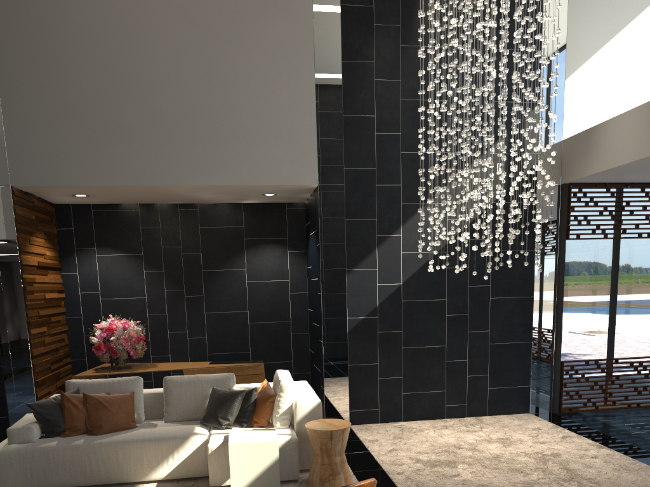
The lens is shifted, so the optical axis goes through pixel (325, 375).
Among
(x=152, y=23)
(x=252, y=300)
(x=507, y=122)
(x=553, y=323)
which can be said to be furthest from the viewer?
(x=252, y=300)

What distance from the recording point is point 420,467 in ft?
16.6

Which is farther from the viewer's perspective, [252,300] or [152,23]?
[252,300]

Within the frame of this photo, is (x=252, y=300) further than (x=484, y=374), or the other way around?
(x=252, y=300)

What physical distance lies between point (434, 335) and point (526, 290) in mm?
1274

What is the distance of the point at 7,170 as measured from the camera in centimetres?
563

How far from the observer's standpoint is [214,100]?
582 centimetres

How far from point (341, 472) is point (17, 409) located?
3.81m

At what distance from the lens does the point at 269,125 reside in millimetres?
5941

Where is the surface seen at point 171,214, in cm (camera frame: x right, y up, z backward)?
(-201, 210, -715)

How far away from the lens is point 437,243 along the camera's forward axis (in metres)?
5.04

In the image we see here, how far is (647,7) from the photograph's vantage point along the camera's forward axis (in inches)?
251

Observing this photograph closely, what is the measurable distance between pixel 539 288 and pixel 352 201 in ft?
8.35

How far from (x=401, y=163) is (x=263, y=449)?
3759 mm

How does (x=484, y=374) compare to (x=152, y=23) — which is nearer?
(x=152, y=23)

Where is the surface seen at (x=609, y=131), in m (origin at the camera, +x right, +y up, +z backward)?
(2.94, 2.52, -5.66)

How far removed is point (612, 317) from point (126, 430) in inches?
230

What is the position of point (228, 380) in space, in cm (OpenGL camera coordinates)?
(-95, -6, -542)

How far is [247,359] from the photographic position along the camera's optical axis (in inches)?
299

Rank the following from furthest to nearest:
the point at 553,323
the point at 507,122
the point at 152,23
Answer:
the point at 553,323
the point at 507,122
the point at 152,23

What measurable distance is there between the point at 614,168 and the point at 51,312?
21.3ft

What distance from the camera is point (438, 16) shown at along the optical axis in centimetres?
603

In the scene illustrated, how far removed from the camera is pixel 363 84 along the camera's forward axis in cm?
602
